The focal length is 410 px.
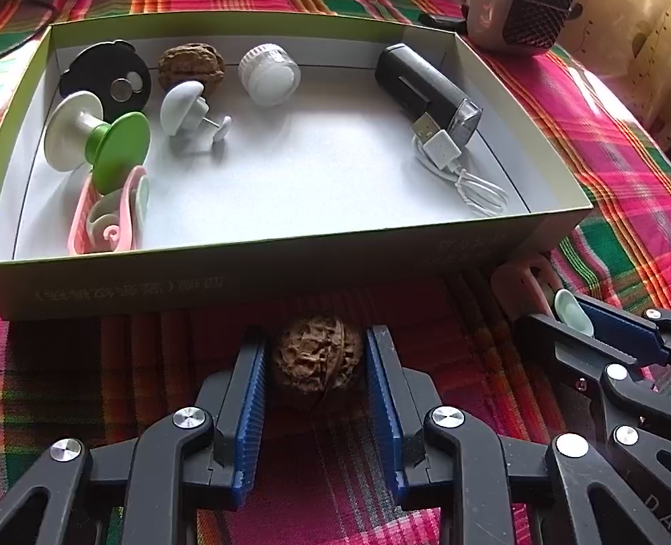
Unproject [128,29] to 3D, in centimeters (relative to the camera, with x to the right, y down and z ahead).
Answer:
(-10.5, -12.2, 16.5)

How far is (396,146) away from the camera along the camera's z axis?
7.91 inches

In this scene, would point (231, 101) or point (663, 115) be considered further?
point (663, 115)

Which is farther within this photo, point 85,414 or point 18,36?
point 18,36

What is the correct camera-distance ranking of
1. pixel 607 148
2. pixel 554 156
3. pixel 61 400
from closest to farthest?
pixel 61 400 < pixel 554 156 < pixel 607 148

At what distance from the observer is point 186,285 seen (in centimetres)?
11.8

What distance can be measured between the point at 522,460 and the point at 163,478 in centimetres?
6.9

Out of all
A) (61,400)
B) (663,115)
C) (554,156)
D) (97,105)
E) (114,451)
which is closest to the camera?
(114,451)

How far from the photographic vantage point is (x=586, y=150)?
26.6 centimetres

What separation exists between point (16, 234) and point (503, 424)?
19.5 cm

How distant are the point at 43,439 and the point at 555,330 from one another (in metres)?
0.175

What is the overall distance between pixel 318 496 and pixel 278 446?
0.020 meters

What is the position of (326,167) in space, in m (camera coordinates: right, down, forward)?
(-0.004, -0.047, 0.181)

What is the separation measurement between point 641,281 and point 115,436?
0.271 m

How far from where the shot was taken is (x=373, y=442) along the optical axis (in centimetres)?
12.5

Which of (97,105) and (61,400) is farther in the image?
(97,105)

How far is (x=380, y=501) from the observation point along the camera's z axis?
4.51 inches

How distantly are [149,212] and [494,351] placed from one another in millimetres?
144

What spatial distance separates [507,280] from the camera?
0.155m

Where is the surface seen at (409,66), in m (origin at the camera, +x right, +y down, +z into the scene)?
(0.041, -0.109, 0.200)

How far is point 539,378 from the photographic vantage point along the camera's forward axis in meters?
0.151

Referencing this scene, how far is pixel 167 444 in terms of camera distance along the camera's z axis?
0.235 ft

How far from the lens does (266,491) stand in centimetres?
10.9
